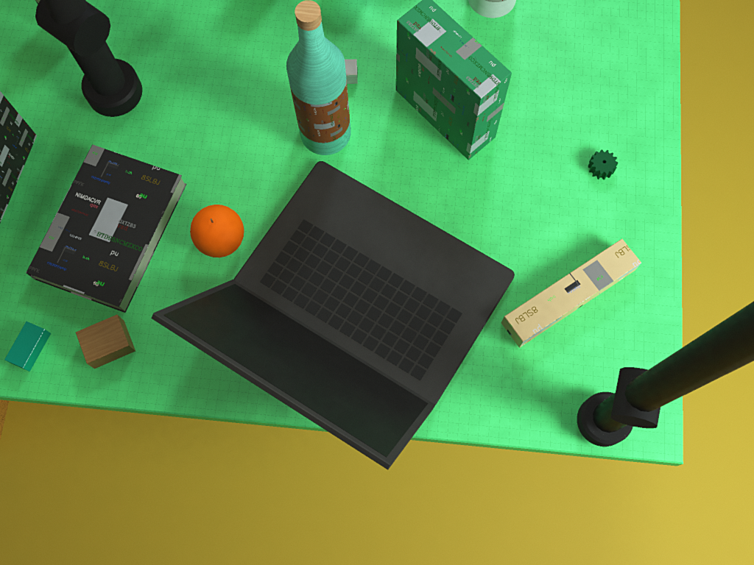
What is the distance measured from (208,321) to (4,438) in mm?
1214

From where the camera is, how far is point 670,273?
4.015ft

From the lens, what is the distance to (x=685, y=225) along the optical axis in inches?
85.65

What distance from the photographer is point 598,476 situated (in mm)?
1992

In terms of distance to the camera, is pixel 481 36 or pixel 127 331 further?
pixel 481 36

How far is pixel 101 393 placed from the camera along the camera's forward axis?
118.2 cm

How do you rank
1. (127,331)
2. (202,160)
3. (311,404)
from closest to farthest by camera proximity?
1. (311,404)
2. (127,331)
3. (202,160)

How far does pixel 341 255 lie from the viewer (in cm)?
122.5

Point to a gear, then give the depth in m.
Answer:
[602, 164], 1.254 m

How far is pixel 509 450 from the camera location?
2012 mm

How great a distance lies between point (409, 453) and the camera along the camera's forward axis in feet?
6.605

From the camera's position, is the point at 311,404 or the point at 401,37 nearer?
the point at 311,404

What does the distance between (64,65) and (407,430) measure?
2.568 feet

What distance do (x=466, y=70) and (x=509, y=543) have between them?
120.8 centimetres

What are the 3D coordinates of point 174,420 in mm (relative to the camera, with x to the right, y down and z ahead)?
(-477, 325, 2044)

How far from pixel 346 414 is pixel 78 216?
50.3 cm

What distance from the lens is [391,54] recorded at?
4.385 ft

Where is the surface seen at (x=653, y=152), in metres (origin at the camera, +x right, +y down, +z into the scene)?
(0.408, -0.192, 1.281)
